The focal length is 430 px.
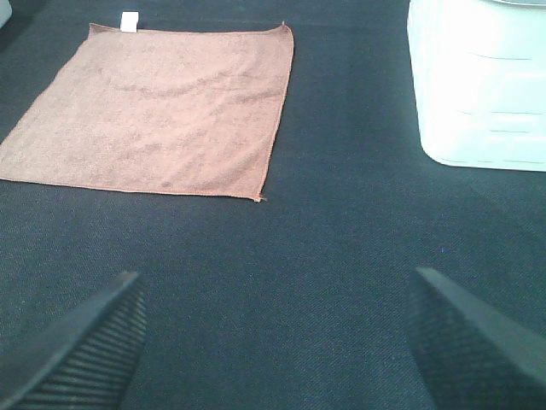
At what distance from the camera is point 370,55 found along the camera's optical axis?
2.002ft

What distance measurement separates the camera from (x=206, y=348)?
359 millimetres

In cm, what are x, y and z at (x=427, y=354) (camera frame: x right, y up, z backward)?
(3.9, -4.1, -10.8)

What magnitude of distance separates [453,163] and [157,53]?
17.43 inches

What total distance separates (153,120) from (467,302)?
0.504 metres

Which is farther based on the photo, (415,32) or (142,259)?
(415,32)

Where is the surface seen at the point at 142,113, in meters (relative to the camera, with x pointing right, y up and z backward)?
(-0.169, 0.100, -0.554)

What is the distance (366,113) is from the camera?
534 mm

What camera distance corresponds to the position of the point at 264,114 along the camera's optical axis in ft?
1.781

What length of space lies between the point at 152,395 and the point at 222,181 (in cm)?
22.2

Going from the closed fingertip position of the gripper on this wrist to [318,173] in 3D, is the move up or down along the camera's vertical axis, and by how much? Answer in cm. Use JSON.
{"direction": "up", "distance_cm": 5.0}

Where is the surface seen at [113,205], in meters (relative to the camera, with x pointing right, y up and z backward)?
(-0.172, -0.016, -0.460)

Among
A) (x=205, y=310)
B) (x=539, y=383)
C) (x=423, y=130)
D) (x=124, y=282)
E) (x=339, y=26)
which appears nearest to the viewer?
(x=539, y=383)

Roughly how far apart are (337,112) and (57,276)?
1.184ft

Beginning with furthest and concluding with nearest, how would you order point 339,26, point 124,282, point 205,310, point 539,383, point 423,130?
point 339,26, point 423,130, point 205,310, point 124,282, point 539,383

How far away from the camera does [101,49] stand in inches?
25.66

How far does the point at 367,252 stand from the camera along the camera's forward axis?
409mm

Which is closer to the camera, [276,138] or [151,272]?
[151,272]

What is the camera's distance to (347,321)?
1.206ft

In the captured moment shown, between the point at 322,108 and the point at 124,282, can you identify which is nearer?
the point at 124,282

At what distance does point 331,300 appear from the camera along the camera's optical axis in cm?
38.1

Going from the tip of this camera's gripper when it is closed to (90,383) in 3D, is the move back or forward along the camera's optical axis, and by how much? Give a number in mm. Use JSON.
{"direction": "back", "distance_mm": 34}

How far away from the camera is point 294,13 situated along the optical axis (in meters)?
0.692

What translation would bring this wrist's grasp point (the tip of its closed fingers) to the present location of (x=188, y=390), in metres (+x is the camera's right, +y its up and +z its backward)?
(-0.067, -0.126, -0.218)

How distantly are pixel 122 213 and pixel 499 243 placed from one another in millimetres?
378

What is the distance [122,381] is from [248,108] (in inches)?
18.56

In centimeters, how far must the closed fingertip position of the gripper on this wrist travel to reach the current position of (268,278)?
28.1
